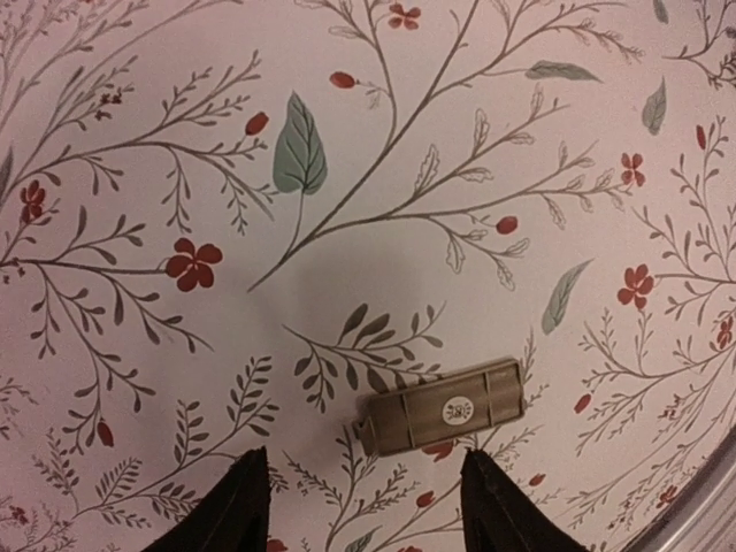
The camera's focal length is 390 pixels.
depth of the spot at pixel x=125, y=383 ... 12 centimeters
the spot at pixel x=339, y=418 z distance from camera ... 13 centimeters
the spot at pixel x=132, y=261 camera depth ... 12 centimeters
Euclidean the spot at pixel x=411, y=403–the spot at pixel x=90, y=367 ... 12 centimeters
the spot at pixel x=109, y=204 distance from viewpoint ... 11 centimeters
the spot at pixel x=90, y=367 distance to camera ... 12 centimeters
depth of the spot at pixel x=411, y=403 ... 12 centimeters
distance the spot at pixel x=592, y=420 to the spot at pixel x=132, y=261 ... 18 centimeters
